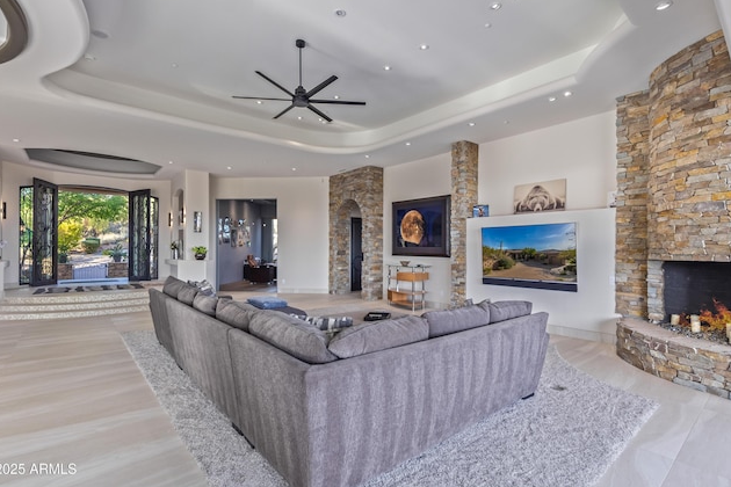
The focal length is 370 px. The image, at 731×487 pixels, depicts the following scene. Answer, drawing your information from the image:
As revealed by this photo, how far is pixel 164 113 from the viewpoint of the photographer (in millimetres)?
5735

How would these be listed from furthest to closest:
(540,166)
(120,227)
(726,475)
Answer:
(120,227) → (540,166) → (726,475)

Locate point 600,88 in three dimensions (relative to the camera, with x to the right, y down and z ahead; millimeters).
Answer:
(2966, -1954, 4639)

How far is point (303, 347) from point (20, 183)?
34.7ft

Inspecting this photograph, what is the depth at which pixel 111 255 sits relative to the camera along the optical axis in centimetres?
1418

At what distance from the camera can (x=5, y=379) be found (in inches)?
140

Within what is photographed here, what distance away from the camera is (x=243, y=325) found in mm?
2519

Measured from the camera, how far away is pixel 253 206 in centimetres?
1303

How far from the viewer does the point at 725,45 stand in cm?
347

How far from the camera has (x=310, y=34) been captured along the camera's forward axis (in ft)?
13.7

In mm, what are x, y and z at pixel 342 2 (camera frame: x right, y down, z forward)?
(-227, -2402, 3660)

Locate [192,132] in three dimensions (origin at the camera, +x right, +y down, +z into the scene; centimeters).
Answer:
(-293, -187, 618)

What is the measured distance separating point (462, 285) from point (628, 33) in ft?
14.4

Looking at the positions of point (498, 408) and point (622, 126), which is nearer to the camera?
point (498, 408)

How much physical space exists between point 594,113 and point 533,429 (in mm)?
4761

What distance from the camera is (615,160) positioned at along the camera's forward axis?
5.22 meters

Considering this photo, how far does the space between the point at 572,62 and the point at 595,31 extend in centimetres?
52

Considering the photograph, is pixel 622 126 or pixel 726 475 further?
pixel 622 126

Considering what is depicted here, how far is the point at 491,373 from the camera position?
8.78ft

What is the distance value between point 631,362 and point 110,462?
4958mm

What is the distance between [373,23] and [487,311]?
10.7ft

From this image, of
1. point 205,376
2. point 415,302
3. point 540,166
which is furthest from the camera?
point 415,302

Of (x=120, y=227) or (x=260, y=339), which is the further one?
(x=120, y=227)
